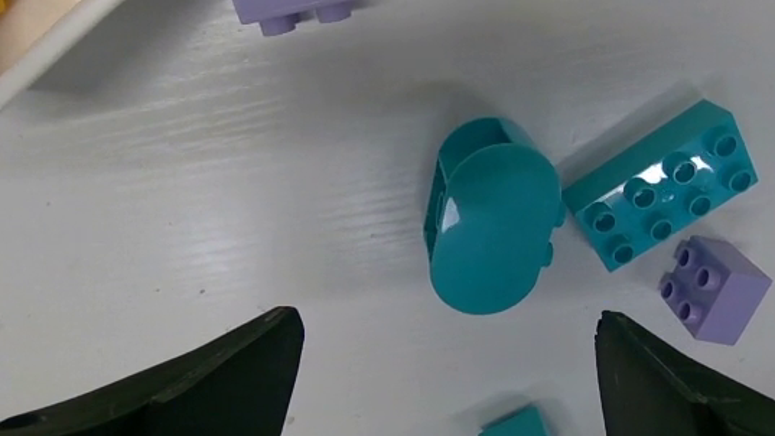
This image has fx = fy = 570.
- Along the gripper's pointing direction, would the wider white plastic tray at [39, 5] lie beyond a 0.039 meters advance?
- Yes.
- With a tolerance of 0.007 meters, is the gripper pointed at the rounded teal lego?
- No.
- From this vantage point, how far off is the rounded teal lego?
- About 0.183 meters.
- Looking down from my wrist, is the wider white plastic tray off to my left?
- Yes.
